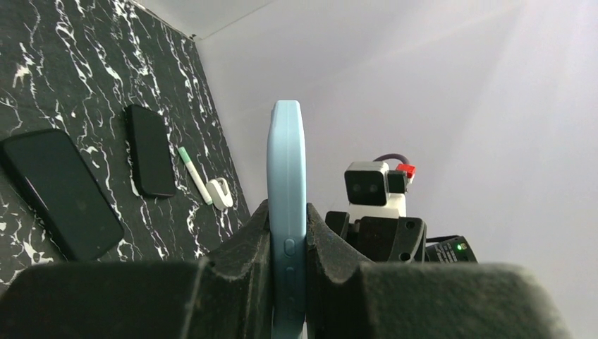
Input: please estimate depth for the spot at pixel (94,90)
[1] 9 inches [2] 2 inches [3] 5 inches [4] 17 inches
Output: 4
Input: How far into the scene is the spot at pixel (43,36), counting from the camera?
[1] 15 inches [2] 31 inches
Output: 1
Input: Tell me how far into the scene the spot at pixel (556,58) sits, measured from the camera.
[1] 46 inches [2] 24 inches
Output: 2
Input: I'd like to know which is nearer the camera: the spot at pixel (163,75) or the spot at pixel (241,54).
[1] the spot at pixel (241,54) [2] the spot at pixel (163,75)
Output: 2
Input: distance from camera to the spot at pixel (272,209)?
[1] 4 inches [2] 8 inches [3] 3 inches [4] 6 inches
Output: 1
